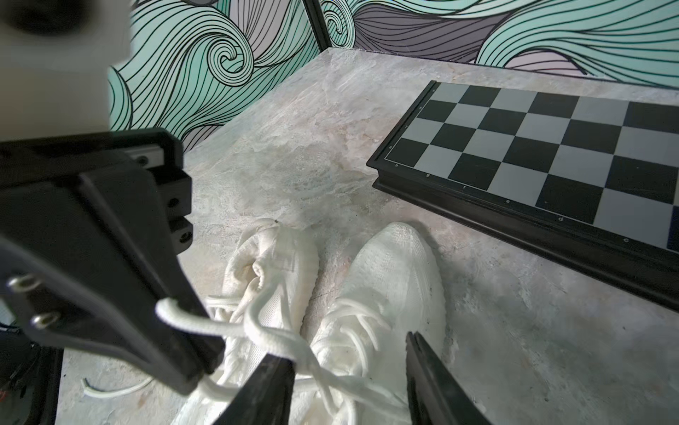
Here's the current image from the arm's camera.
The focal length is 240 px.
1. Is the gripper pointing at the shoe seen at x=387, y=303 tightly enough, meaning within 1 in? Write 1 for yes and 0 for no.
0
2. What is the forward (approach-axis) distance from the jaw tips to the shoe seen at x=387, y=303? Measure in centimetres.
7.3 cm more.
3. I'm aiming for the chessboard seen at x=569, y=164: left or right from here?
For the chessboard seen at x=569, y=164, it's right.
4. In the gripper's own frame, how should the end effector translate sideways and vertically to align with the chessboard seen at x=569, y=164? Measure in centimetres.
Shift 18.7 cm to the right and 3.0 cm up.
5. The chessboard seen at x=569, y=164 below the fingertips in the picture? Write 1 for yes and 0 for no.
0.
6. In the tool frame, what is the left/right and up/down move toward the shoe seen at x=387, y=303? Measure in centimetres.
Aligning the claw with the shoe seen at x=387, y=303 in gripper coordinates takes 3.2 cm to the right and 5.5 cm down.
